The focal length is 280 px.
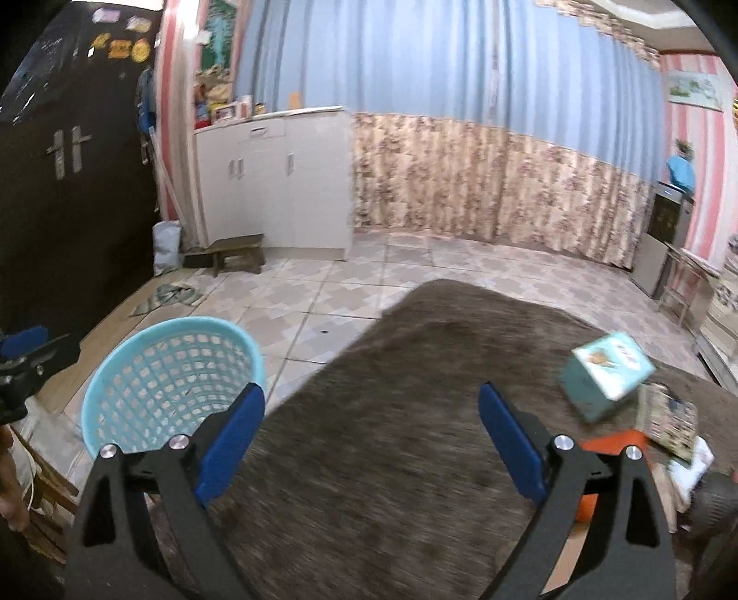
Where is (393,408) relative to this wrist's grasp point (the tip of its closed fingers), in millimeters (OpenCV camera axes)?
(20, 57, 111)

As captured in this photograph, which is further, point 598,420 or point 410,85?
point 410,85

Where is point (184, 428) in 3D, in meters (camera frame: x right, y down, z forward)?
(-0.318, 0.214, 0.377)

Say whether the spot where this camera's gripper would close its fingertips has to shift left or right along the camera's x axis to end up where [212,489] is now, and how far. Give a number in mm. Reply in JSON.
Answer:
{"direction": "left", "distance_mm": 45}

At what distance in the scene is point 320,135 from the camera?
4.362ft

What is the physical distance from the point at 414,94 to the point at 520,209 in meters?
1.217

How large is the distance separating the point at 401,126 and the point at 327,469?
7.028ft

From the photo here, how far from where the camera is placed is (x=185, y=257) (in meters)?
1.618

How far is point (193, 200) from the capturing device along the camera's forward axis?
1.499 metres

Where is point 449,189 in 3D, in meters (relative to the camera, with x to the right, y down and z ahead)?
(0.613, -0.864, 1.991)

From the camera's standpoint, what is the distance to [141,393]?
30.2 centimetres

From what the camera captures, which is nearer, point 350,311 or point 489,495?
point 489,495

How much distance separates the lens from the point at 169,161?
133.1 cm

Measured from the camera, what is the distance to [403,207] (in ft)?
6.953

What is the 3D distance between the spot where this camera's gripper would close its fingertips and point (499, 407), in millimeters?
61

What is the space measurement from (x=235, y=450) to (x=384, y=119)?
85.87 inches

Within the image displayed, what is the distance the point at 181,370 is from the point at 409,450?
35.6 centimetres

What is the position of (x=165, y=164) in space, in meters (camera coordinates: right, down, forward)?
(-1.336, -0.909, 1.332)

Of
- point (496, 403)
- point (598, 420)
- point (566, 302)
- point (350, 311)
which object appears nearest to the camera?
point (496, 403)

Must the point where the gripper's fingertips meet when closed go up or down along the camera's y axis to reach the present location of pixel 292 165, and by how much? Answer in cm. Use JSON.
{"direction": "up", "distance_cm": 81.2}

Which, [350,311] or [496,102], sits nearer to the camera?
[350,311]

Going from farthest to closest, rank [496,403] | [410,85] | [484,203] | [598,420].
[484,203]
[410,85]
[598,420]
[496,403]

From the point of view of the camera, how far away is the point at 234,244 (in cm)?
156.6

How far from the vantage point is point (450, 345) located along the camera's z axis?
12.17 inches

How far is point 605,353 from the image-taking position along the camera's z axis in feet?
0.735

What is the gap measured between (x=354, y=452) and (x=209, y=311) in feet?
4.243

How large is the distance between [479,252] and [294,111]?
1.570 m
